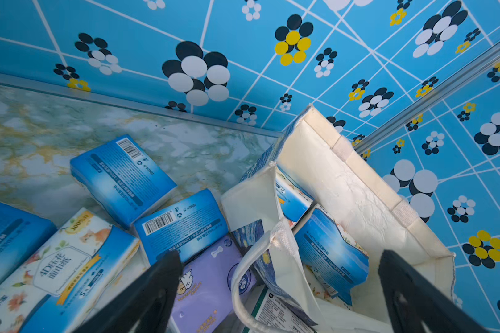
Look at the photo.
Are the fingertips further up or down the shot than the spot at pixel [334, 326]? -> up
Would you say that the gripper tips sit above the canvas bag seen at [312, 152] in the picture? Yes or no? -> no
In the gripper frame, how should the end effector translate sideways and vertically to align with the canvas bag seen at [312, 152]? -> right: 2.7 inches; down: 4.0 inches
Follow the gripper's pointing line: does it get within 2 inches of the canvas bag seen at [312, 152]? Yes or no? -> no
